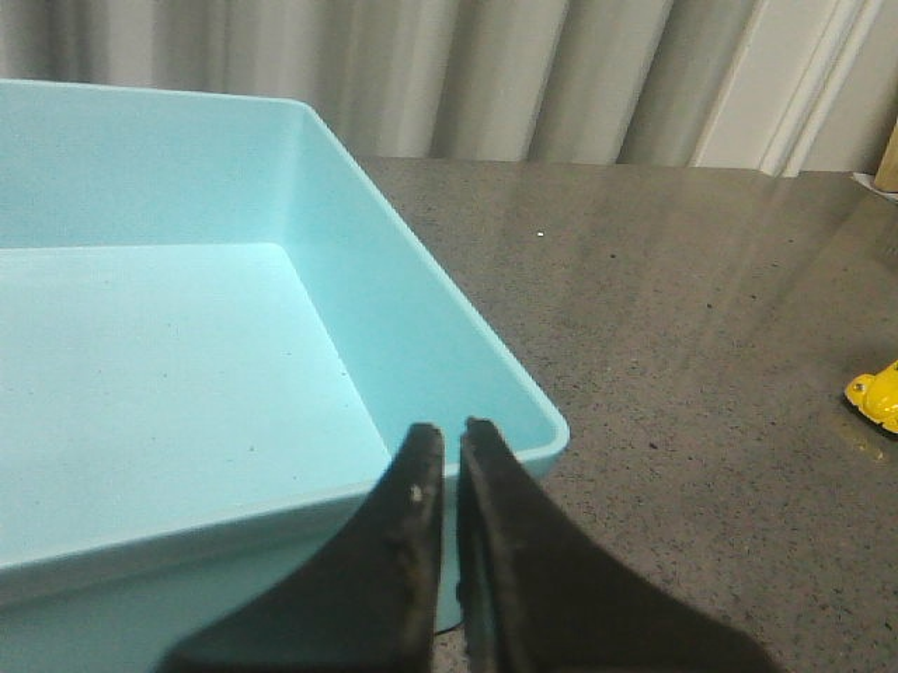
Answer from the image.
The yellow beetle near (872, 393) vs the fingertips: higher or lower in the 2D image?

higher

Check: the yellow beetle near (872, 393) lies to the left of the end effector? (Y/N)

N

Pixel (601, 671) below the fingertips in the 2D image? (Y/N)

Y

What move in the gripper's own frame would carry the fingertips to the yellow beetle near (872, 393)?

right by 284 mm, down by 142 mm, forward by 312 mm

